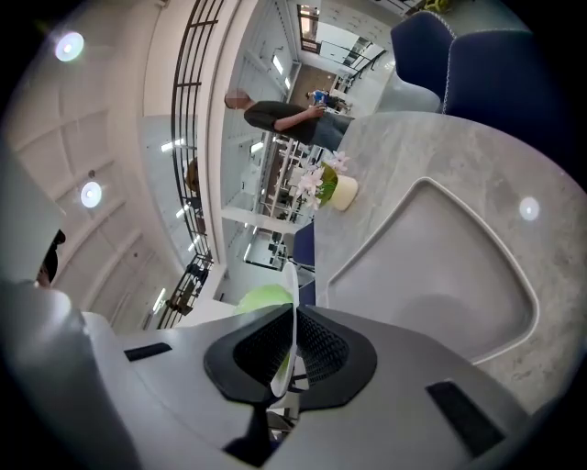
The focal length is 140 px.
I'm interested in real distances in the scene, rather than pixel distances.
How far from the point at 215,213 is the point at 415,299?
3836 mm

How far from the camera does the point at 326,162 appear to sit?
43.4 cm

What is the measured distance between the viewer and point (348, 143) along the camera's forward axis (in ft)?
2.040

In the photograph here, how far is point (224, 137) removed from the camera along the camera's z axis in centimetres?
207.2

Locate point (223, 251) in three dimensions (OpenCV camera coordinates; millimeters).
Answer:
(-2389, 387, 4332)

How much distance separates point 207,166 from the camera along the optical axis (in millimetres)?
2352

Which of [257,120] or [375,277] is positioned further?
[257,120]

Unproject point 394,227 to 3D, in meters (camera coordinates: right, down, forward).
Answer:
(0.197, -0.024, 0.239)

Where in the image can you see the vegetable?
(265, 296)

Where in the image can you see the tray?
(432,267)

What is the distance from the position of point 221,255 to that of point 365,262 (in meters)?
5.044

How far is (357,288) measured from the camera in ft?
0.999

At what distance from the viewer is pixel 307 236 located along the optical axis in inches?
37.83

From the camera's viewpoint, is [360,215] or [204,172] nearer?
[360,215]

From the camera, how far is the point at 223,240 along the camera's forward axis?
3.950m

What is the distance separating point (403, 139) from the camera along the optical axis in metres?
0.254

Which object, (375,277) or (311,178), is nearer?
(375,277)

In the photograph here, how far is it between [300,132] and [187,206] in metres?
4.005

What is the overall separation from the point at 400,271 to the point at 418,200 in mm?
128
